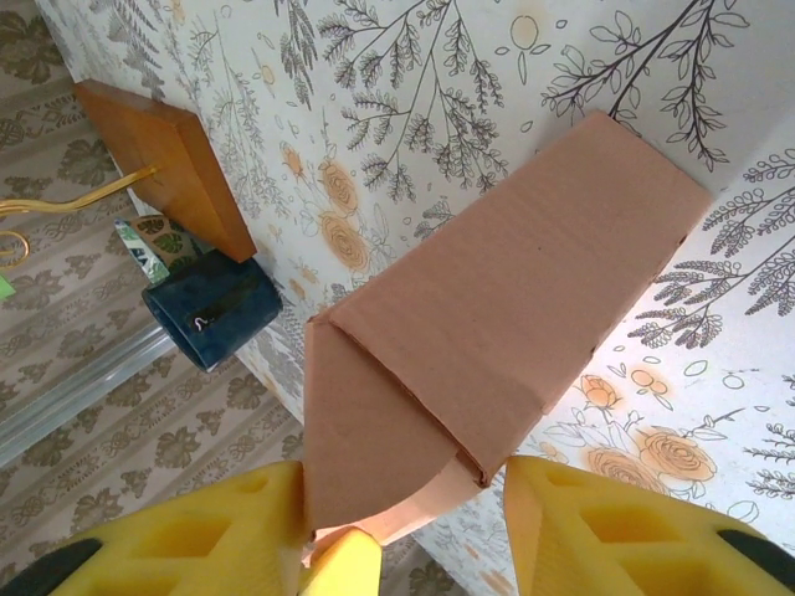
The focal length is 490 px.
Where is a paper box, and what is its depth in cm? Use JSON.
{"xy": [437, 365], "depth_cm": 9.0}
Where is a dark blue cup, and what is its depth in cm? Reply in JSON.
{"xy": [219, 301], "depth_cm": 38.8}
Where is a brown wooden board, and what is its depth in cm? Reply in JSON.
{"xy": [144, 130], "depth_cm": 36.7}
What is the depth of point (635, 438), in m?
0.21
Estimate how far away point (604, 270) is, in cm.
10.6
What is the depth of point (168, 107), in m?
0.35
